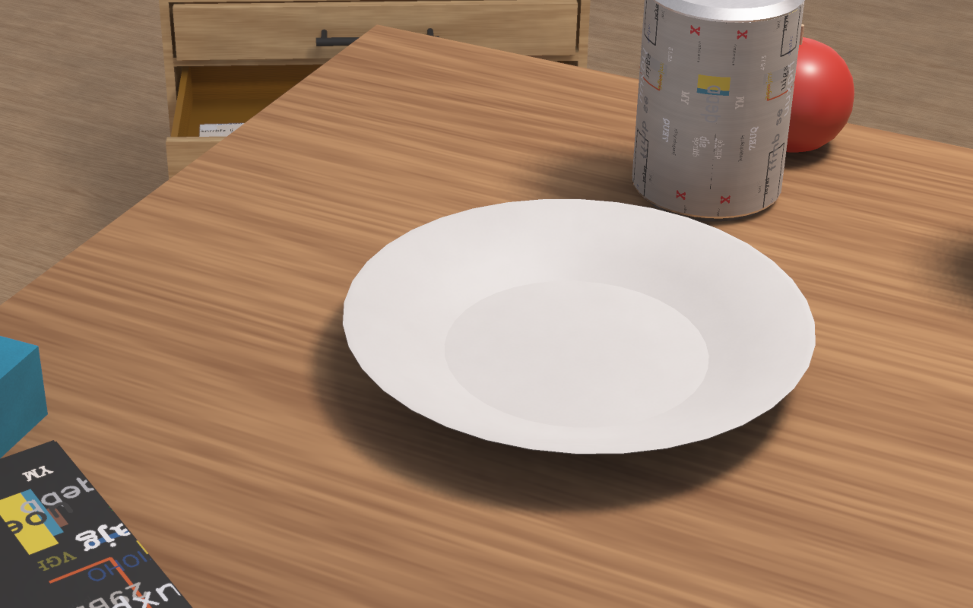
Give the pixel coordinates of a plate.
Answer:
(578, 326)

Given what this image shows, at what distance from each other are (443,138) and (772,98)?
18.6 cm

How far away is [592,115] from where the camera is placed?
37.38 inches

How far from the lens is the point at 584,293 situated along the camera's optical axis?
788 mm

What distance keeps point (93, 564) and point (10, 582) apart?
0.03 metres

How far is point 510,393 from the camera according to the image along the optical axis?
721mm

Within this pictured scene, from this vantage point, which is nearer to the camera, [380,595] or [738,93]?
[380,595]

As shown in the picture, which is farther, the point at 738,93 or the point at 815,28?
the point at 815,28

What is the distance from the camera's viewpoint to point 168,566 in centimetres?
63.3

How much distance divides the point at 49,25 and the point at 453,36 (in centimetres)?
124.3

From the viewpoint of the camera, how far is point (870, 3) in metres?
3.38

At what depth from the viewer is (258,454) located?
690mm

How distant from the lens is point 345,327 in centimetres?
72.6

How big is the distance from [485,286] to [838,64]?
0.23 m

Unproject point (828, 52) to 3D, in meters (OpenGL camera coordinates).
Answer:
(0.173, 0.128, -0.894)

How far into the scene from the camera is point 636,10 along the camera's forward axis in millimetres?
3329

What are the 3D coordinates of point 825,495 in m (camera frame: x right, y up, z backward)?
(0.129, -0.073, -0.675)

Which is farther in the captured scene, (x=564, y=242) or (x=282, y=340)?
(x=564, y=242)
